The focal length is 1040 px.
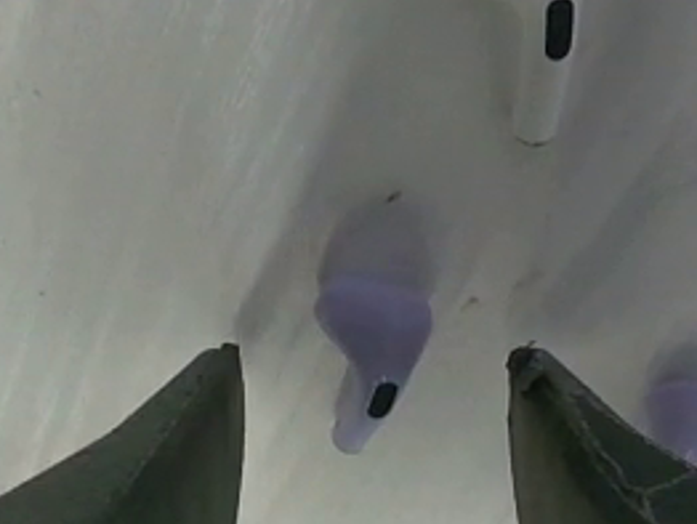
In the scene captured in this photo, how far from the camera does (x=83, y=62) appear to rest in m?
0.13

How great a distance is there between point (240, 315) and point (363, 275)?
19 mm

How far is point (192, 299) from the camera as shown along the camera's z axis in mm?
152

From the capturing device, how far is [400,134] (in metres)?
0.14

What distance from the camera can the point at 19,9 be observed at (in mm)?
130

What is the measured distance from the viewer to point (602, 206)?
5.55 inches

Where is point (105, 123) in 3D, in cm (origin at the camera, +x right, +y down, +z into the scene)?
(-3.2, -1.8, 13.8)

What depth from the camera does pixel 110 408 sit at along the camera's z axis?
0.16 m

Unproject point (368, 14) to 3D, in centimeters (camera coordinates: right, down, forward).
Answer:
(0.3, -3.1, 12.8)

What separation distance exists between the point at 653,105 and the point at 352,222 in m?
0.04

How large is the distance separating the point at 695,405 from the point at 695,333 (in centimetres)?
1.1

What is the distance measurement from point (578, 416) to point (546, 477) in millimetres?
10

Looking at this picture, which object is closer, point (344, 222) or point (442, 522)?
point (344, 222)

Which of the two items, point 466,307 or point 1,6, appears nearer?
point 1,6

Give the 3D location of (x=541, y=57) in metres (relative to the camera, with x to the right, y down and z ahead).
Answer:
(0.023, -0.024, 0.123)

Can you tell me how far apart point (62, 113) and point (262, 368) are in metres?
0.05

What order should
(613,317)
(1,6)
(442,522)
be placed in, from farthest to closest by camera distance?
(442,522), (613,317), (1,6)

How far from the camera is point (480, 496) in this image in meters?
0.17

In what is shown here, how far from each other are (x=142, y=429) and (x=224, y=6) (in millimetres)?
53

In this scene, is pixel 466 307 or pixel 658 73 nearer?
pixel 658 73

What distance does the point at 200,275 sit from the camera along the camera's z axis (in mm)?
150

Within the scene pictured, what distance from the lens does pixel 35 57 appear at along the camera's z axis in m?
0.13

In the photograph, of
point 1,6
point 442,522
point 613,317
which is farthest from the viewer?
point 442,522
